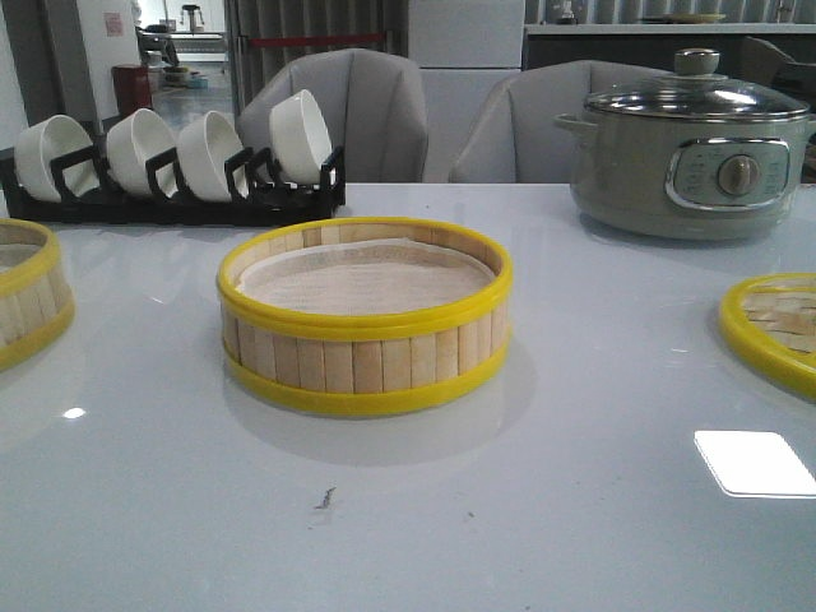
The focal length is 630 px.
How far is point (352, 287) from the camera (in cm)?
52.3
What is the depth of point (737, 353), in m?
0.462
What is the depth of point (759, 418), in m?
0.401
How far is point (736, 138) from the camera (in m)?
0.622
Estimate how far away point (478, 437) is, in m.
0.387
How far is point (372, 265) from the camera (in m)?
0.570
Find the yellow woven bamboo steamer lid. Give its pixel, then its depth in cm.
(770, 320), 47.1 cm
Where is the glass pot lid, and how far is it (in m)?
(696, 87), 0.698 m
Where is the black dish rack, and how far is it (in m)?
(251, 200), 0.757 m
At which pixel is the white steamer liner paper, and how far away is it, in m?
(361, 277), 0.546 m
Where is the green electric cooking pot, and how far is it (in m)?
(728, 176), 0.624 m
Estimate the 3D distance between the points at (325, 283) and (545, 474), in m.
0.255
